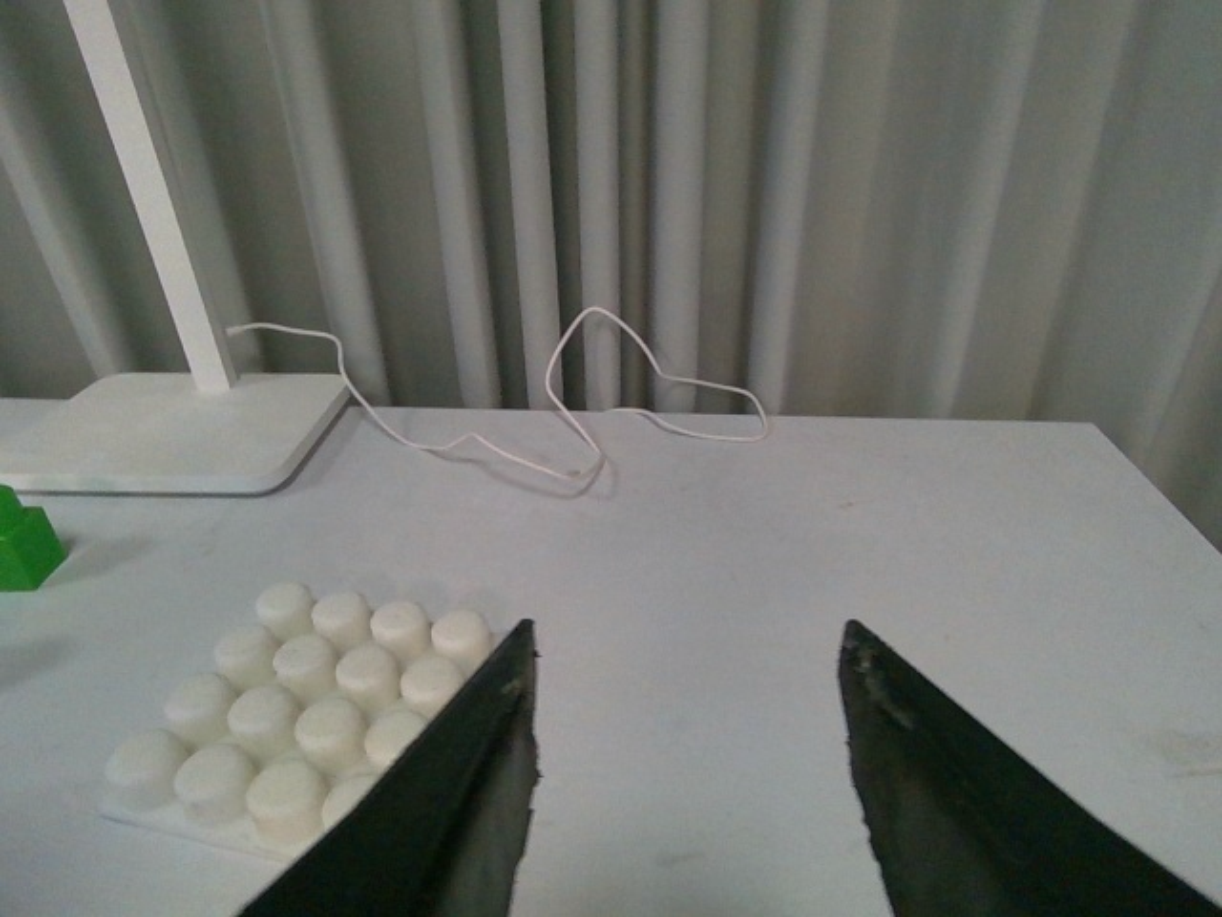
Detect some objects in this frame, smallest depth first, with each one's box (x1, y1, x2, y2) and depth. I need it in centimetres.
- green block: [0, 485, 67, 592]; 41.1 cm
- white desk lamp: [0, 0, 348, 495]; 53.7 cm

